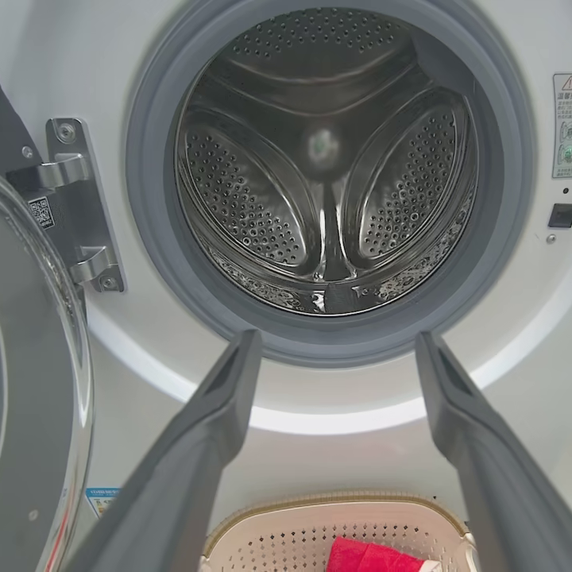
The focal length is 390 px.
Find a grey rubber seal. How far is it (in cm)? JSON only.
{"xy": [307, 340], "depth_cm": 34.7}
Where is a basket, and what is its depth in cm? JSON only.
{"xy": [276, 537], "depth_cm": 38.5}
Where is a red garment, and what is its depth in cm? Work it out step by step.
Position in the image: (378, 554)
Edge pixels: (330, 554), (407, 554)
Size in the image = 407 − 330 = 77 px
Real size ≈ 7.6 cm
Distance from the camera = focal length × real size ÷ size in the image = 390 × 7.6 ÷ 77 = 38.5 cm
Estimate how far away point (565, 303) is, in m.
0.32
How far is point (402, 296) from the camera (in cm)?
36.4
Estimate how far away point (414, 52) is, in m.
0.29
